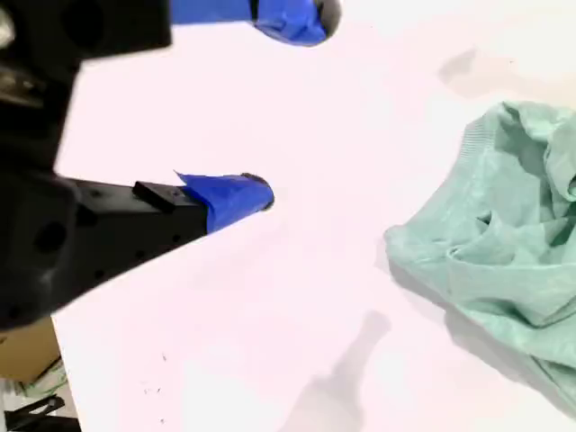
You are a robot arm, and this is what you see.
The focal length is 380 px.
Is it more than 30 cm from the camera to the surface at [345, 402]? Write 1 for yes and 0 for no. 0
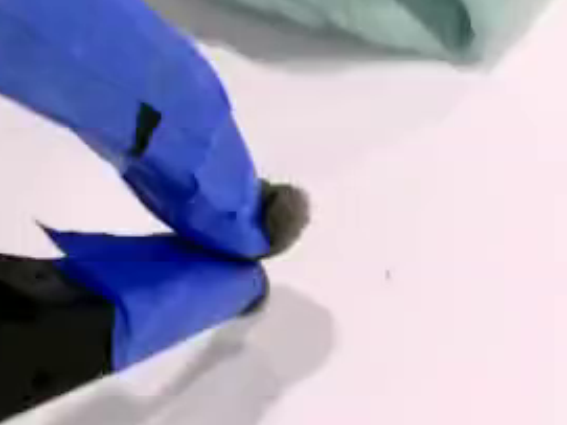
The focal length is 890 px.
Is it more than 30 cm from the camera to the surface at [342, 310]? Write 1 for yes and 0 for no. 0
